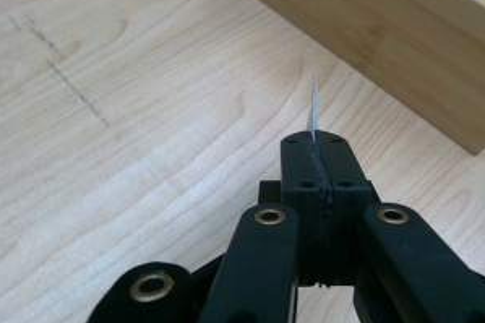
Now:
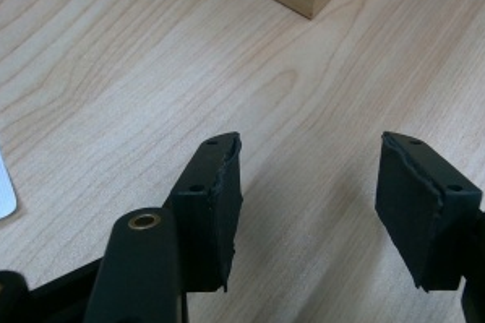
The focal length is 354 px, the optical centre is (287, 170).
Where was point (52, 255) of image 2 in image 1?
[331, 296]
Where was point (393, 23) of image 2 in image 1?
out of view
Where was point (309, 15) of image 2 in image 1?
[475, 152]
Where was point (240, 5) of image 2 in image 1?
[429, 138]
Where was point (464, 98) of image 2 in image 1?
out of view
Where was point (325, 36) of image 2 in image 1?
out of view
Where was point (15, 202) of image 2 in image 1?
hidden
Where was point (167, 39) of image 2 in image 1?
[385, 156]
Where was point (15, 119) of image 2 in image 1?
hidden
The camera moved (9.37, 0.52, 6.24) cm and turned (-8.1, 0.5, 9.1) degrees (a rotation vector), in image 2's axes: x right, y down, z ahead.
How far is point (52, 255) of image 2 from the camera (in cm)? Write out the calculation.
In image 1: (331, 296)
Lens distortion: small
With the camera's turn undone = (331, 296) rotated by (8.1, -0.5, -9.1) degrees = (341, 234)
Disparity in x = 341 - 52 = 289 px
Pixels from centre = 341 - 287 = 54 px
Depth = (focal length × move right - pixels from centre × move ahead) / disparity = (354 × 9.37 - 54 × 6.24) / 289 = (3316.98 - 336.96) / 289 = 2980.02 / 289 = 10.3 cm
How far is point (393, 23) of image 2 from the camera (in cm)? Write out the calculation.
In image 1: out of view, so can't triangulate
Depth by eye ≈ 14.1 cm
